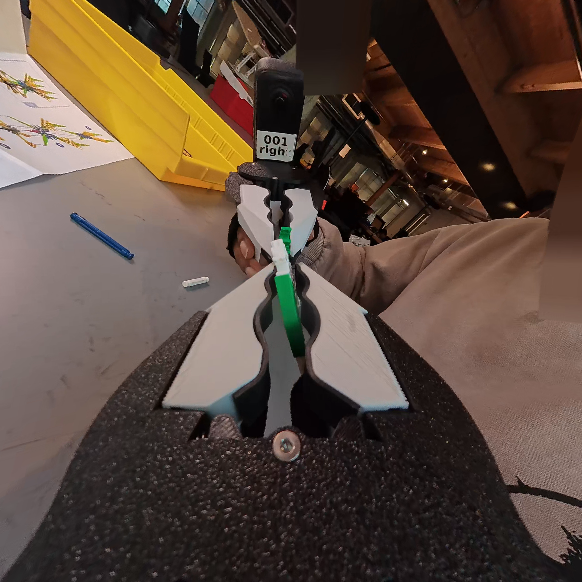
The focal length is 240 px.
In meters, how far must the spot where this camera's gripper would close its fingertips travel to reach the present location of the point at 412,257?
0.335

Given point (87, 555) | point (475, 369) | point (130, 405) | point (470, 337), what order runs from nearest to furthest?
point (87, 555), point (130, 405), point (475, 369), point (470, 337)

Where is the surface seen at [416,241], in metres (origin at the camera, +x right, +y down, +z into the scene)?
(0.218, -0.087, 0.424)

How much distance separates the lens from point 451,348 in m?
0.259

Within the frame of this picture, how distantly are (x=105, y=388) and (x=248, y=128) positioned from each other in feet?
4.509

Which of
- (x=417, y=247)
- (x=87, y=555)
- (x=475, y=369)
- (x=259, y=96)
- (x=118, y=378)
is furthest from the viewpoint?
(x=417, y=247)

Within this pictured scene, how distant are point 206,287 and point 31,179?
0.546 ft

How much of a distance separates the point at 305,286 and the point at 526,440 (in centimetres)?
20.9

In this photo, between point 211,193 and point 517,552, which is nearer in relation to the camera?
point 517,552

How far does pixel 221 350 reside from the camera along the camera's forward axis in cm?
7.9

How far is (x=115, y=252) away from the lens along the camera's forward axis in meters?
0.213

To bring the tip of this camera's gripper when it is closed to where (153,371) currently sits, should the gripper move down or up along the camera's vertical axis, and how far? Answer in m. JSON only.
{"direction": "down", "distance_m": 0.038}

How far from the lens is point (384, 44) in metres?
3.327

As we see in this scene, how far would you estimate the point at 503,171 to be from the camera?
410.4cm

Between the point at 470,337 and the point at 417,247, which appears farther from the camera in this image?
the point at 417,247

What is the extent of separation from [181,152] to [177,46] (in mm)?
2873

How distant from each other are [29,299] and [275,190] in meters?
0.198

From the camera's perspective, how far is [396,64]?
3467 millimetres

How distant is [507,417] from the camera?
0.636ft

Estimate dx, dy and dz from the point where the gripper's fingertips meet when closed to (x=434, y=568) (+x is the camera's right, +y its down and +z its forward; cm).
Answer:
(2.2, 5.7, -11.5)

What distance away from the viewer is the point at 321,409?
0.073 m

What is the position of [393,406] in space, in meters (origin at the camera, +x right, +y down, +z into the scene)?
(0.027, 0.030, 0.064)

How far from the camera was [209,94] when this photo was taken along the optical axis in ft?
4.053

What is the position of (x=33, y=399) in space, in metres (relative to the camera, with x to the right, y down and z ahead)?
(-0.123, 0.052, 0.117)

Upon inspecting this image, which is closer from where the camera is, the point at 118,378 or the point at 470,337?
the point at 118,378

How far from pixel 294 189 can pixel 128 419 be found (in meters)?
0.218

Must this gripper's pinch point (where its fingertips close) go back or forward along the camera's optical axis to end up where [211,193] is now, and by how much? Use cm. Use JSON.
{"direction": "forward", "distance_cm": 31.6}
